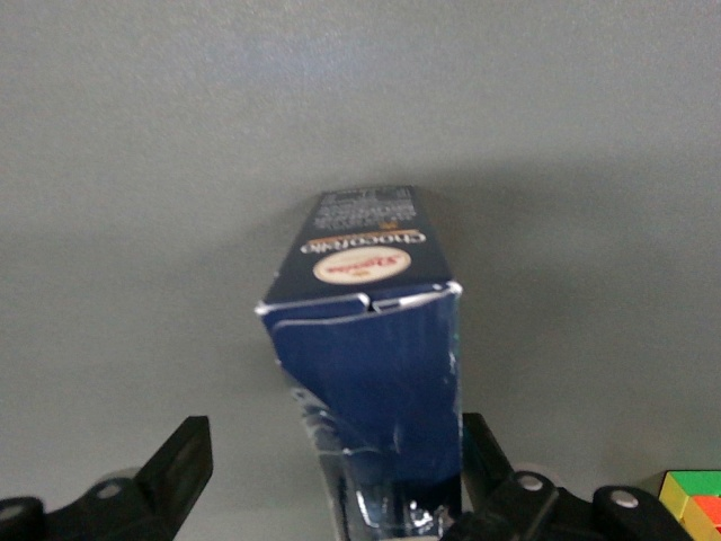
How far is pixel column 251, row 489 from where the picture was taken in centimeters?
About 27.6 cm
closer to camera: pixel column 250, row 228 or pixel column 623, row 500?
Pixel column 623, row 500
Say which is more distant from the camera: pixel column 682, row 521 or pixel column 299, row 338.
Pixel column 682, row 521
Which is closer to where the photo was taken from, pixel column 403, row 508 or pixel column 251, row 504?
Pixel column 403, row 508
Now find how far pixel column 251, row 504 is from pixel column 682, row 521. Report lengths in centimeters.
About 25.7 cm
Tell me how far it is between pixel column 623, row 500 and pixel column 403, row 508. Report lengths in centimeters.
About 5.0 cm
